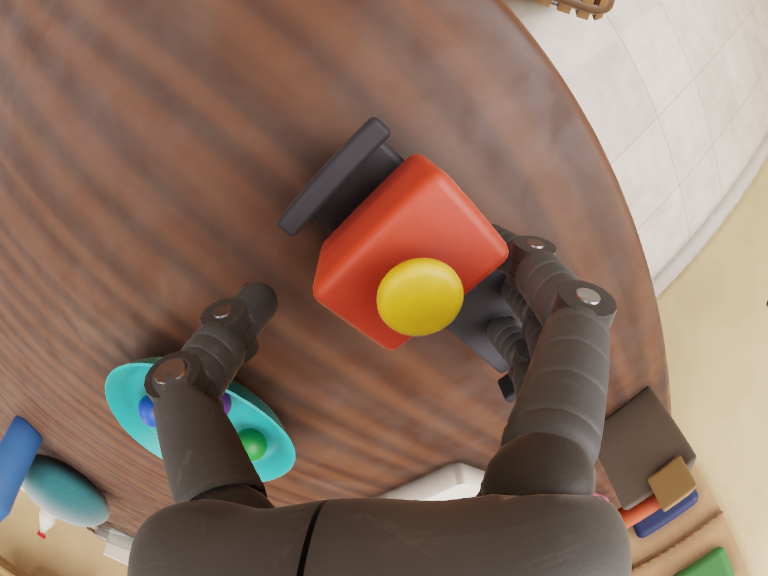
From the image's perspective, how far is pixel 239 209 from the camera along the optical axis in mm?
133

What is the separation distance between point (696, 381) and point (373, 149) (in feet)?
5.232

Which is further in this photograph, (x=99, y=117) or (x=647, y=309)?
(x=647, y=309)

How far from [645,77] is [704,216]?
912 millimetres

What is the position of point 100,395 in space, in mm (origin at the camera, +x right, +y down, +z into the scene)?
(-260, 98, 199)

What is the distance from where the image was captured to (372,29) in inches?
3.83

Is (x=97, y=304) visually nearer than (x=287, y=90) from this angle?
No

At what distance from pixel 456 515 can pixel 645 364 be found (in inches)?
12.55

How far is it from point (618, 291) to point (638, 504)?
238 mm

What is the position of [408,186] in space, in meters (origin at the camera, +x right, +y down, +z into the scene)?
(0.007, -0.027, 0.082)

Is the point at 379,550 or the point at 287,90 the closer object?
the point at 379,550

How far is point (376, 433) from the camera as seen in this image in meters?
0.231

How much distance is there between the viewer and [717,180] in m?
0.968

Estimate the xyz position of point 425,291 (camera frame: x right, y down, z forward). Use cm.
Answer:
(1.0, 0.1, 7.5)

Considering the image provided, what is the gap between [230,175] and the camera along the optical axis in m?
0.124

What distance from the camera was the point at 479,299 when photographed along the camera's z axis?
14.3 centimetres

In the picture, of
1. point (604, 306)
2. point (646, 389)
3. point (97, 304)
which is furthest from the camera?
point (646, 389)

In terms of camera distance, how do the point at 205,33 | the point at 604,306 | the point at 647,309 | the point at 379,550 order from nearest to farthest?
1. the point at 379,550
2. the point at 604,306
3. the point at 205,33
4. the point at 647,309

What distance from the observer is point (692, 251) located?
1.112m

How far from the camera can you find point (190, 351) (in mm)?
89

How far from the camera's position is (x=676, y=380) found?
3.066 ft

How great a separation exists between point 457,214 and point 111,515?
3.539 feet
